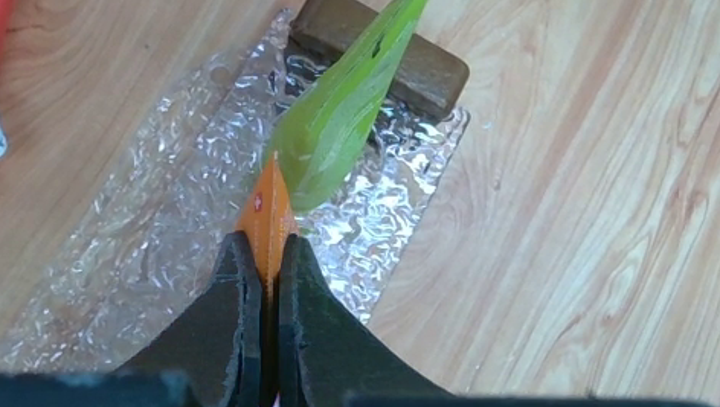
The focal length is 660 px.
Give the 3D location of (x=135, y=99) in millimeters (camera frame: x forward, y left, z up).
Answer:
(274, 98, 45)

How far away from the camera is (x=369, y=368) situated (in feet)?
0.27

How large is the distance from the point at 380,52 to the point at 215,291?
6.6cm

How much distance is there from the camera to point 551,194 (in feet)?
1.02

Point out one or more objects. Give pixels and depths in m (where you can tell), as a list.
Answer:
- clear tray (136, 258)
- green tube (353, 92)
- brown block handle (435, 83): 0.215 m
- orange tube (267, 223)

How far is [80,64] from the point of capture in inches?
10.65

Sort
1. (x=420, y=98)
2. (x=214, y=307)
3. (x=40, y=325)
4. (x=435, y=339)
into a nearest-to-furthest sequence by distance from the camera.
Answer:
(x=214, y=307), (x=420, y=98), (x=40, y=325), (x=435, y=339)

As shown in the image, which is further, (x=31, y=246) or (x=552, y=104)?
(x=552, y=104)

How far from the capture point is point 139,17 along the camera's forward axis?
10.99 inches

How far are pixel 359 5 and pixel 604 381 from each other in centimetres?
20.0

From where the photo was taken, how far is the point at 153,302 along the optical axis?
0.26 meters

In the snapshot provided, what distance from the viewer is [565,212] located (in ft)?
1.02

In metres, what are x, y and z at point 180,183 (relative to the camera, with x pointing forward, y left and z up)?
(0.253, 0.071, 0.008)

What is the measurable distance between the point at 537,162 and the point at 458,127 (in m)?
0.10

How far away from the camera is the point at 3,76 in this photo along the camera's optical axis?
263mm

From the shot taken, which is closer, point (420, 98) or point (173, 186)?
point (420, 98)

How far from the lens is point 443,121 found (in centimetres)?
22.4

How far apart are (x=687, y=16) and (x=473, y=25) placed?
0.361 ft
